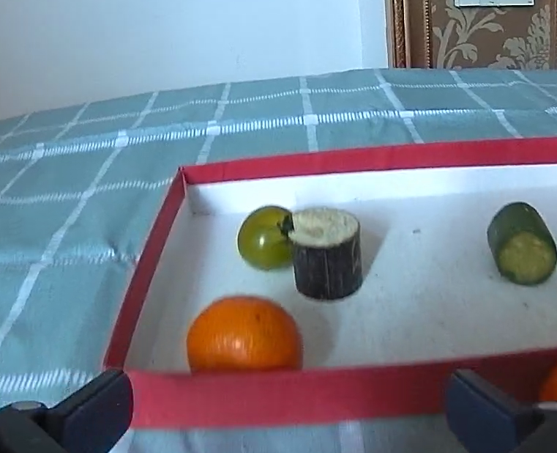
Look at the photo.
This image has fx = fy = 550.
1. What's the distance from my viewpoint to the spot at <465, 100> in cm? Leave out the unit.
51.1
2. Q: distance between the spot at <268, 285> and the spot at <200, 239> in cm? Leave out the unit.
6.7
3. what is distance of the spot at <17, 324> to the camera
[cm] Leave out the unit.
26.5
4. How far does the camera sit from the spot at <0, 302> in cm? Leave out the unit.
28.4
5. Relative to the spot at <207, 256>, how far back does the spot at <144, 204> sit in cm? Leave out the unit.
7.1
